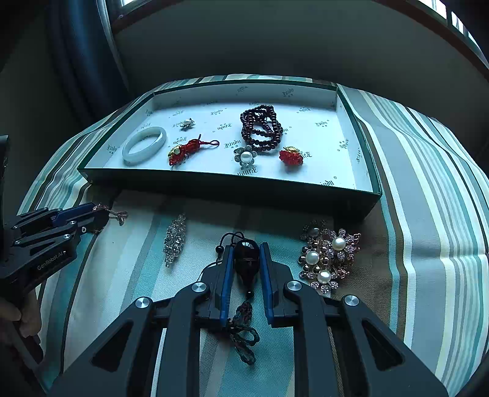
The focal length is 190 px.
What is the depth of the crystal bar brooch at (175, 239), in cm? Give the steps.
Physical size ≈ 1.5 cm
Endpoints: (164, 237), (184, 242)
Size in the image = √((184 - 164)² + (242 - 237)²) = 21 px
Distance = focal length · physical size / size in the image = 190 · 1.5 / 21 = 13.6 cm
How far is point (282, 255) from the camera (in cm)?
12.7
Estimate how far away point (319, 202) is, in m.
0.127
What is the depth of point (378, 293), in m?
0.098
